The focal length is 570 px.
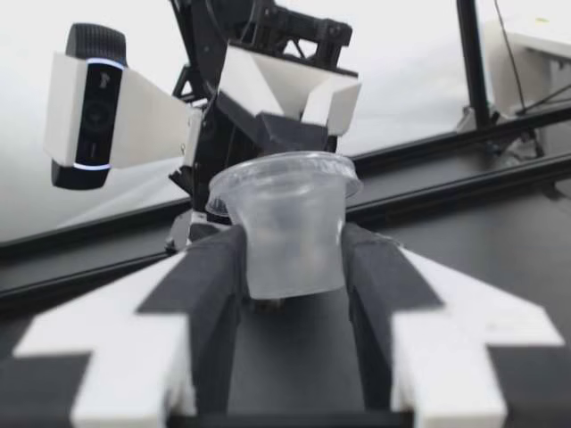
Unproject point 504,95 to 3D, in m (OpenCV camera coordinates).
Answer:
(0.398, -0.229, 1.126)

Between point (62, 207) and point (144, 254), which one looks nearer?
point (144, 254)

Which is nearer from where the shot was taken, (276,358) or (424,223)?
(276,358)

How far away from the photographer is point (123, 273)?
0.630 metres

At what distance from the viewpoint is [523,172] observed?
0.602 m

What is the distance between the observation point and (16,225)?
879mm

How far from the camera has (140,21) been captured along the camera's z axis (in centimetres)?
79.4

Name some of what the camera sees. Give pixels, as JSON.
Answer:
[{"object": "cup", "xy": [287, 224]}]

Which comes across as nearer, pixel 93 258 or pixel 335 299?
pixel 335 299

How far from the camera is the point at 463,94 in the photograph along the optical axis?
831mm

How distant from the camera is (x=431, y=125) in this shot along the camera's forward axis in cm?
85.5

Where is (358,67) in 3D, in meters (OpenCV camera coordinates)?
(0.080, -0.209, 0.826)

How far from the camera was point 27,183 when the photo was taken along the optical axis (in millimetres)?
858

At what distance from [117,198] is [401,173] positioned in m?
0.458

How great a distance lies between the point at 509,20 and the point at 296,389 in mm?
1243

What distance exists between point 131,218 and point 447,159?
16.93 inches

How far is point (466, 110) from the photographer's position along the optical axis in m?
0.772

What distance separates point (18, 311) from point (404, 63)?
0.595 metres
